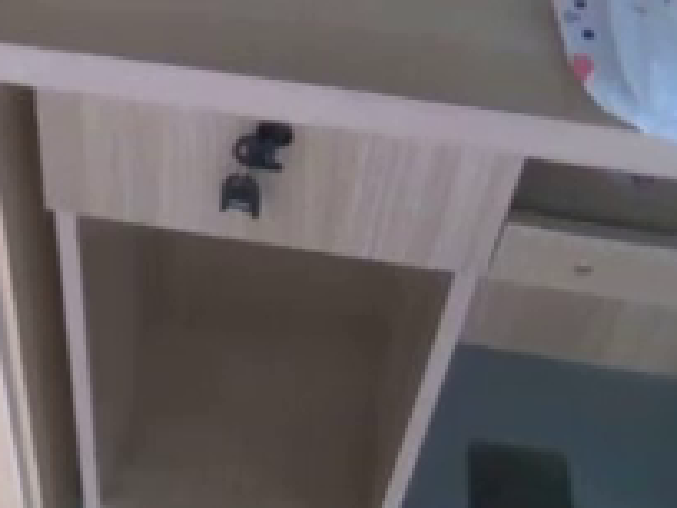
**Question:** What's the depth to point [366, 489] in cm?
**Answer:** 97.7

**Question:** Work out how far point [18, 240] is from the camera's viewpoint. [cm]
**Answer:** 68.5

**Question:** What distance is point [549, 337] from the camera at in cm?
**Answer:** 122.9

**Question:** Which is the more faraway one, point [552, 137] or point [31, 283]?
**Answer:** point [31, 283]

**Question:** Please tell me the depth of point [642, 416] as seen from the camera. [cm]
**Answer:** 121.5

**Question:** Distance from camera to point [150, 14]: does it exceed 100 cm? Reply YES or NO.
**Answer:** NO.

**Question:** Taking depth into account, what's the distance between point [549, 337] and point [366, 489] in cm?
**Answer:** 34.3

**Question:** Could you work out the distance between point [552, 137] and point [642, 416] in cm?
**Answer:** 71.4

